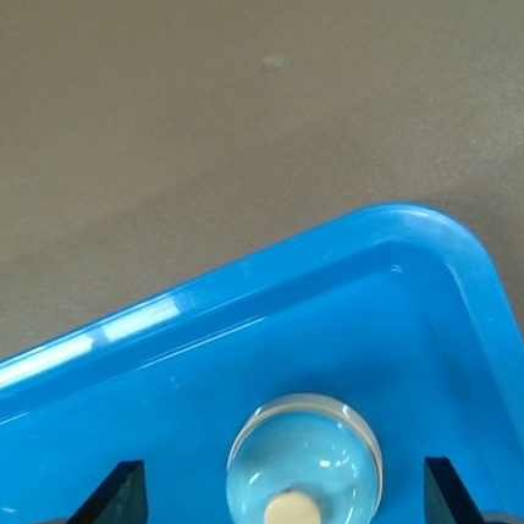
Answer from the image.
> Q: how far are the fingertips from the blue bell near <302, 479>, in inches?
0.3 in
